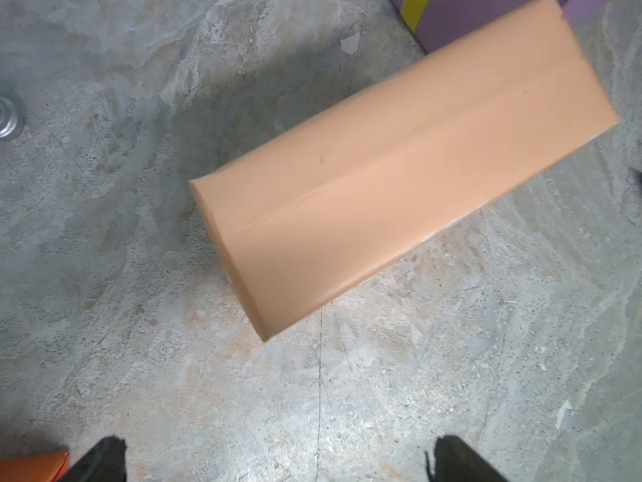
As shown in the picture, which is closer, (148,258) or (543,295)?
(148,258)

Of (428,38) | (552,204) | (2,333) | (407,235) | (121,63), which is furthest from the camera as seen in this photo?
(552,204)

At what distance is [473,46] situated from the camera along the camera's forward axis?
0.15 metres

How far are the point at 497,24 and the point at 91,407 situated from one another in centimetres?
30.0

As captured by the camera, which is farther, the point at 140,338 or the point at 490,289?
the point at 490,289

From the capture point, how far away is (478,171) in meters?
0.14

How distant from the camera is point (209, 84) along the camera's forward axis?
0.25 metres

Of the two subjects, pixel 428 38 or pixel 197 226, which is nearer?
pixel 197 226

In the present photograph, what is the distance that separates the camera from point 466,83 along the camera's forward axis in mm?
143

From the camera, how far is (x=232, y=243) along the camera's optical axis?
0.388 ft

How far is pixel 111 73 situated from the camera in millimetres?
237

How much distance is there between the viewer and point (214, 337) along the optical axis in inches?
9.03

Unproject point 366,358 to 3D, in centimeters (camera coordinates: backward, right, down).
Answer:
(-25.1, 3.2, 8.2)

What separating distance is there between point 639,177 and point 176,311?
386 millimetres

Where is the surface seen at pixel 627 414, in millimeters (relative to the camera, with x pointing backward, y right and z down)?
(-287, 234, 126)

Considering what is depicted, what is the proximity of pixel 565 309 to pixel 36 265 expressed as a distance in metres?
0.40

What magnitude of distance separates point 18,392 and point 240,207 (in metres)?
0.22

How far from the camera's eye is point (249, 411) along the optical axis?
22.8 centimetres

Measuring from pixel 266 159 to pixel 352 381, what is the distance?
179 mm

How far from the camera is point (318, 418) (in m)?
0.24

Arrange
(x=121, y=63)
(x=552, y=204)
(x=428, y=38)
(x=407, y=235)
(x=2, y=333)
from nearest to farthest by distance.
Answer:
(x=407, y=235) < (x=2, y=333) < (x=121, y=63) < (x=428, y=38) < (x=552, y=204)

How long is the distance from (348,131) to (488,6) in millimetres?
156

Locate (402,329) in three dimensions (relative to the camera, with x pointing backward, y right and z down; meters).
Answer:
(-0.259, 0.059, 0.063)
